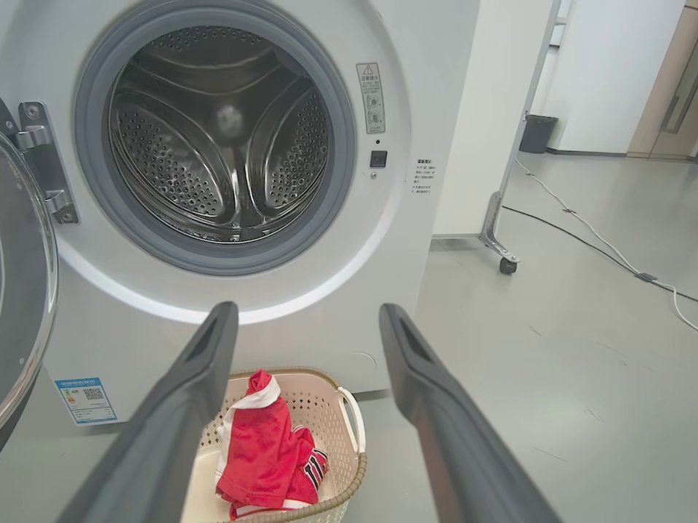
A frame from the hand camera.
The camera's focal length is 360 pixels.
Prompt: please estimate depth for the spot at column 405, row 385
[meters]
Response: Approximately 0.082 m.

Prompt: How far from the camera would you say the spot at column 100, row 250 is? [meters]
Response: 0.432 m.

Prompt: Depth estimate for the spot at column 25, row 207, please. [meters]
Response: Maybe 0.255 m.

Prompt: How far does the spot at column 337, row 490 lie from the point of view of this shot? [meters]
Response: Maybe 0.482 m.

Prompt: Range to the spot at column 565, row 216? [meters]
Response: 1.850 m.

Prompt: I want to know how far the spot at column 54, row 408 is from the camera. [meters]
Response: Approximately 0.580 m.

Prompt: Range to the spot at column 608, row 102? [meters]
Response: Maybe 3.247 m.

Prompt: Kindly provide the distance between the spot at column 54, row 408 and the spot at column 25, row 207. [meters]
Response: Straight line: 0.536 m.

